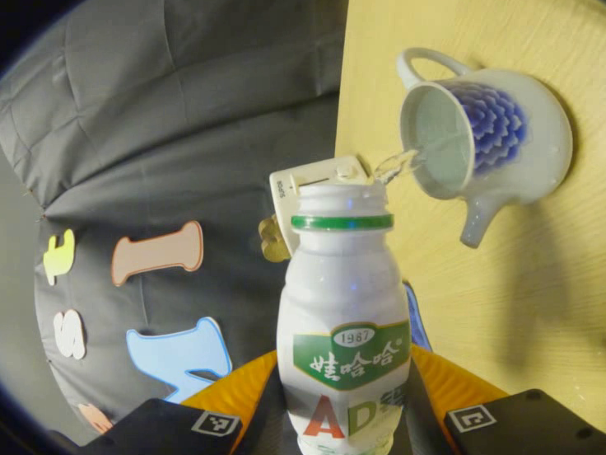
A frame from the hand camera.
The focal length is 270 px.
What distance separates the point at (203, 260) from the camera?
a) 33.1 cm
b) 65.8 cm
b
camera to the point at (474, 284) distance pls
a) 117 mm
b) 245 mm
b
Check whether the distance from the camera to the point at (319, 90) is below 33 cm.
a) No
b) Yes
a
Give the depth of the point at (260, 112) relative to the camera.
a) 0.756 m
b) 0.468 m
a
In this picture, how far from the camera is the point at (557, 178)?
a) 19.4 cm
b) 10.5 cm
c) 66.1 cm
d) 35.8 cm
b
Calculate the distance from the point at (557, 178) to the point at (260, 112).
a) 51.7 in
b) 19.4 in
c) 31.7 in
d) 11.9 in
c
